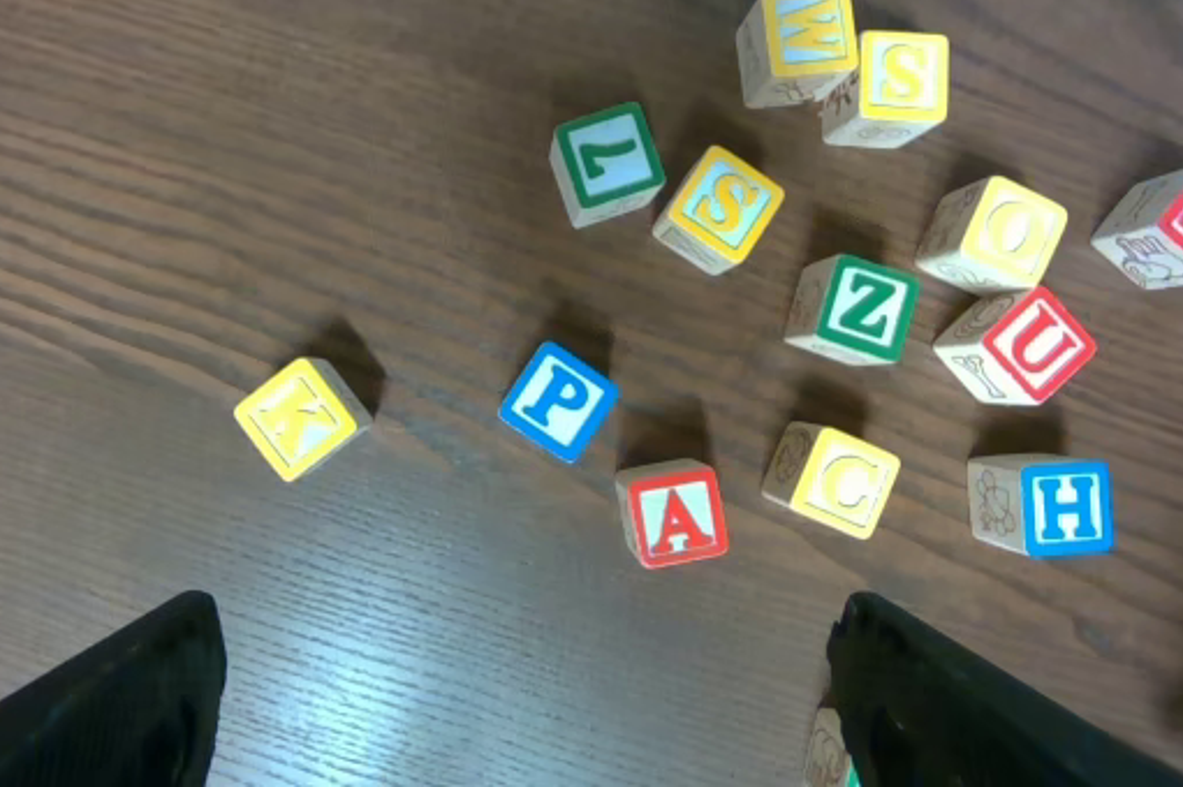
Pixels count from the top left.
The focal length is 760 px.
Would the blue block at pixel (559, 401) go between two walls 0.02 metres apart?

no

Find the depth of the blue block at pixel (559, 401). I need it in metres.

0.246 metres

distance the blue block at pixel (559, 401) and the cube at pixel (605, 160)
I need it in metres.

0.081 metres

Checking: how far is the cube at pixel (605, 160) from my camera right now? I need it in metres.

0.247 metres

